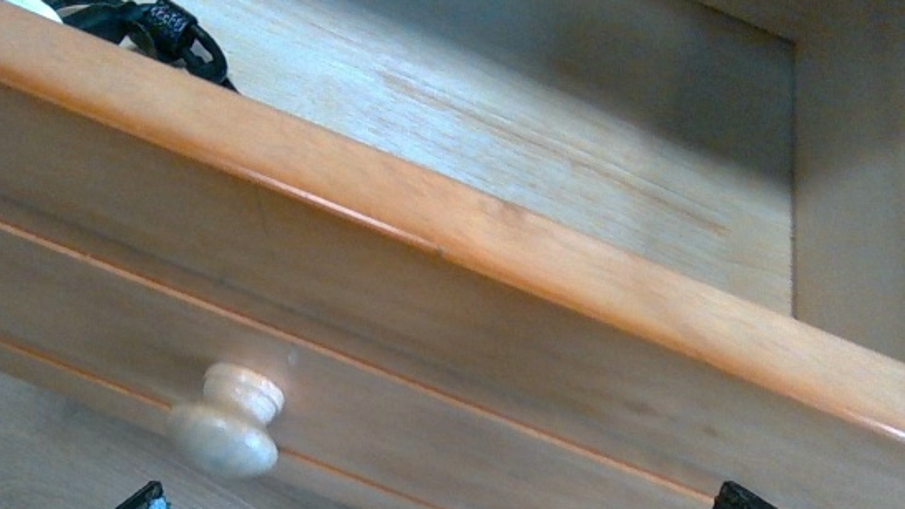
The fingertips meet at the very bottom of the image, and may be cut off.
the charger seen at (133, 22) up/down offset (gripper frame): up by 56 millimeters
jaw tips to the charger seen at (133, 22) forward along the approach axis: 162 millimeters
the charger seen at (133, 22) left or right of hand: left
